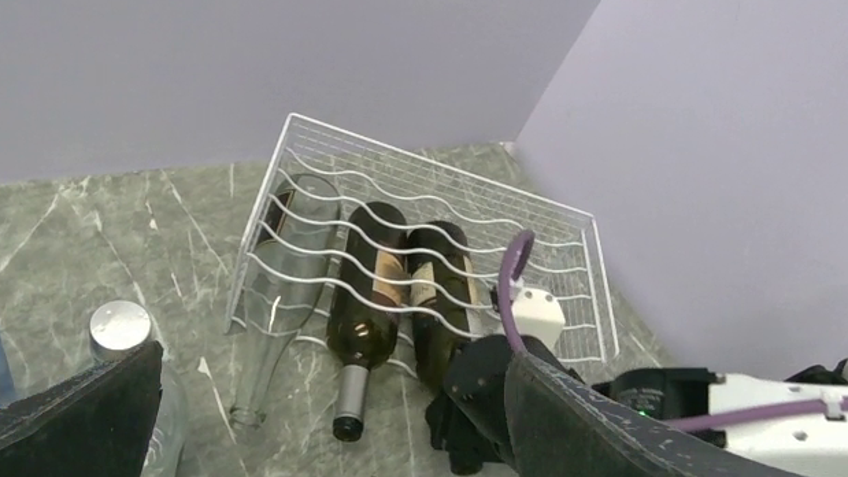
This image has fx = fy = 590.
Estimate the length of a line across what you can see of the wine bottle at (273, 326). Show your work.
True span: about 28.4 cm
Opposite edges: (249, 426), (310, 175)
Span in the image = sqrt((310 - 249)^2 + (426 - 175)^2) = 258 px
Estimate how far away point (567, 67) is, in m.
0.914
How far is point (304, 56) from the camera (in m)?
0.709
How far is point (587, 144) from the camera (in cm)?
90.9
